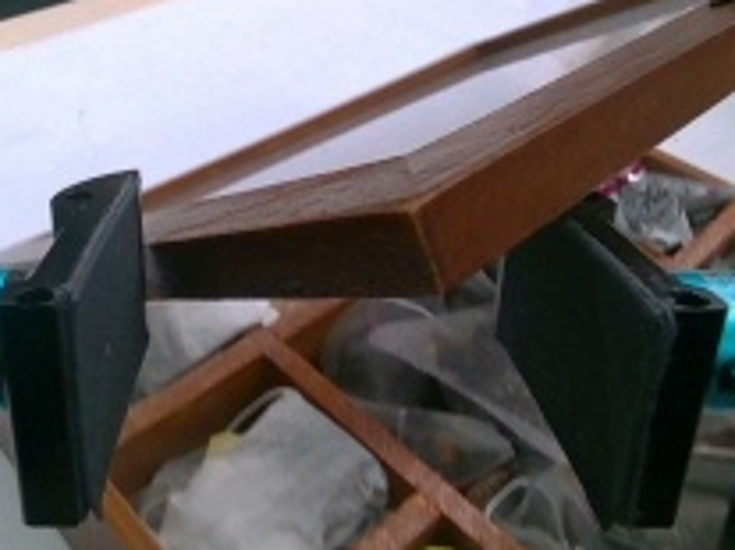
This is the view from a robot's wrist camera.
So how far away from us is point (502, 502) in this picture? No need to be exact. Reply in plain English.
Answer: In camera coordinates, point (502, 502) has a depth of 20 centimetres.
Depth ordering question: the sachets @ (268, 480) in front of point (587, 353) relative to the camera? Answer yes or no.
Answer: no
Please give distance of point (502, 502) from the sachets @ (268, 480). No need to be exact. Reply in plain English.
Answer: The estimated distance from the sachets @ (268, 480) to point (502, 502) is 6 centimetres.
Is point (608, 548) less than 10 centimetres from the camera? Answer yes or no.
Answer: no
